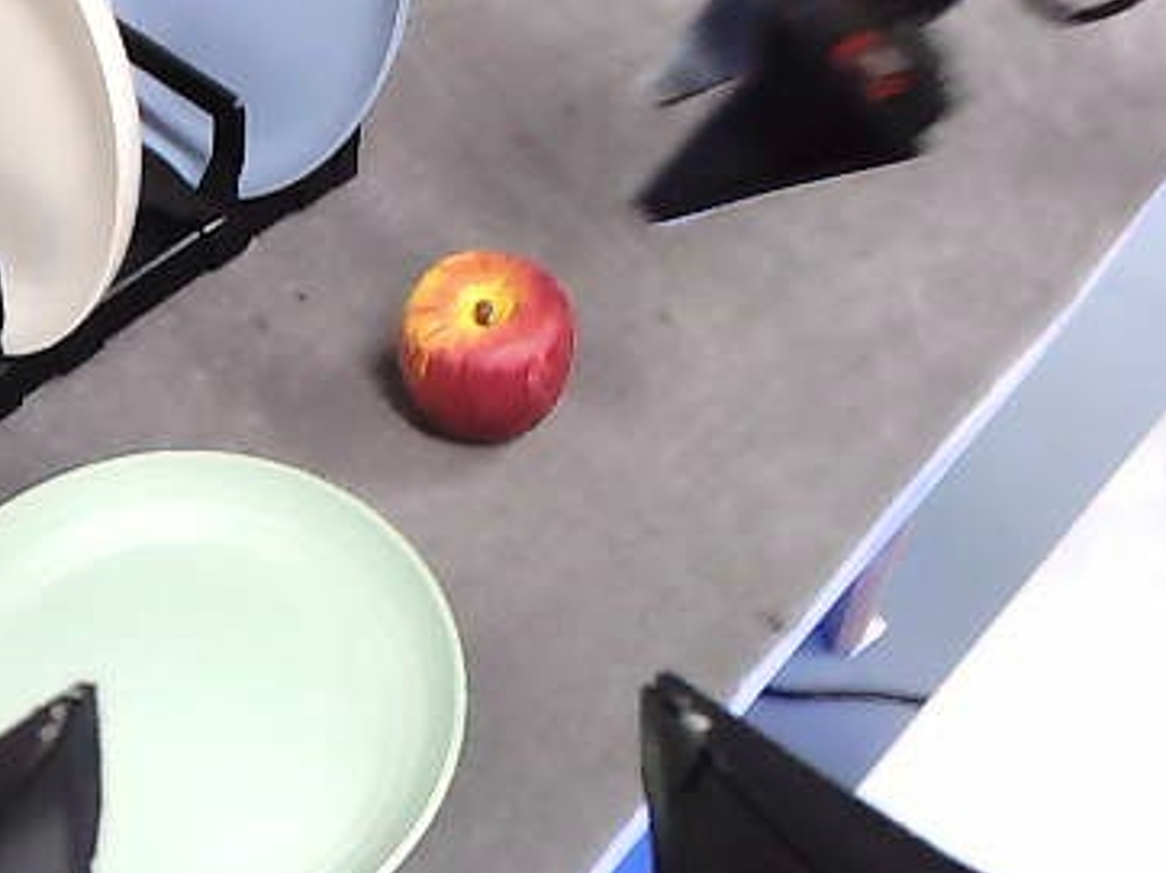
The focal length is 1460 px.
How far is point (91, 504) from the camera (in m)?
0.554
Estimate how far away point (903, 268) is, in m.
0.691
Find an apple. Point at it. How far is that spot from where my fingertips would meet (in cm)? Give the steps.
Where the fingertips would meet: pixel (374, 728), depth ≈ 13.3 cm
Apple: pixel (491, 317), depth ≈ 57.1 cm
Forward = object depth - fingertip depth = 57.1 - 13.3 = 43.8 cm
Right of the fingertips ≈ 4.5 cm
Down from the fingertips ≈ -7.2 cm
Straight-line distance = √(forward² + right² + down²) = √(43.8² + 4.5² + (-7.2)²) = 44.6 cm
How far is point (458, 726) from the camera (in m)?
0.503
